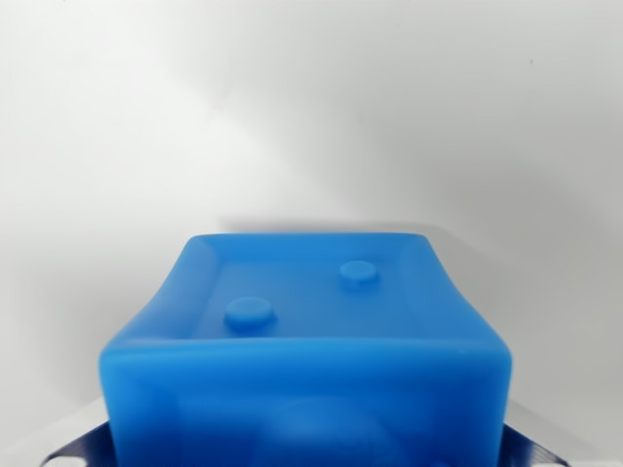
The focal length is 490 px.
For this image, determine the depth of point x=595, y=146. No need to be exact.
Depth: 5 inches.
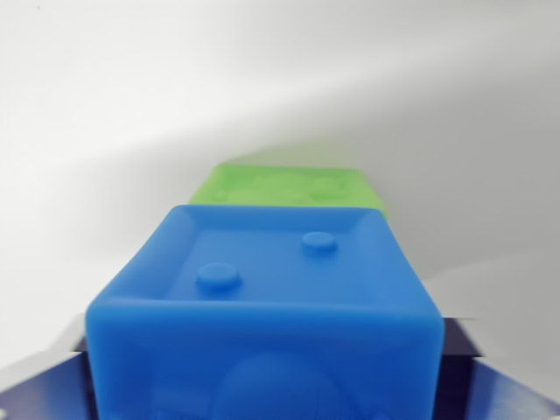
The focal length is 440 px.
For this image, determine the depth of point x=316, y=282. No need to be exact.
Depth: 3 inches.
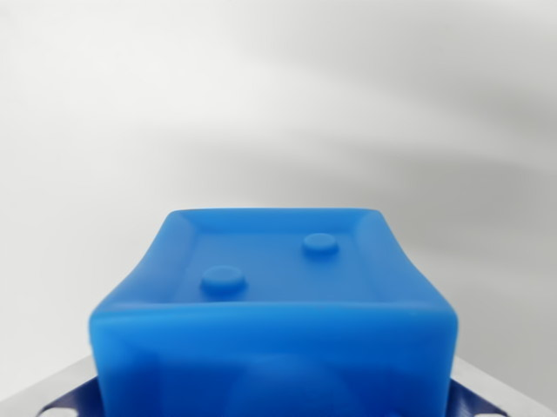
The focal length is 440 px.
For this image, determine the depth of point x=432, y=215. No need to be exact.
Depth: 10 inches.
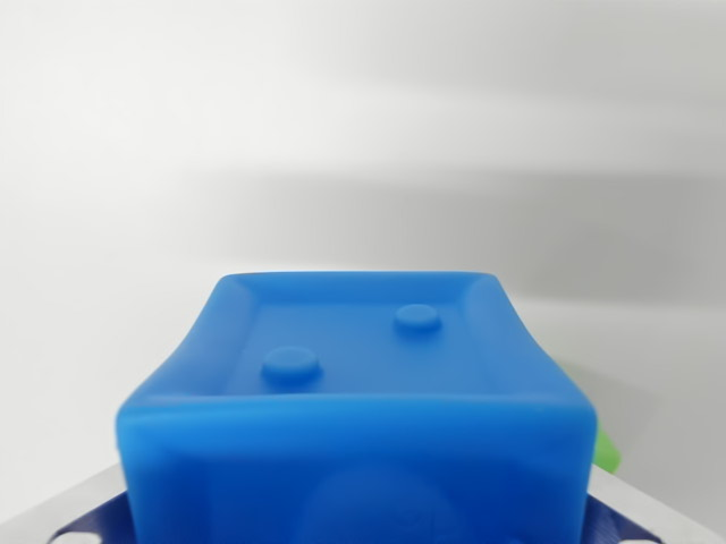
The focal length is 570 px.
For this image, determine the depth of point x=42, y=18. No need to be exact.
Depth: 9 inches.
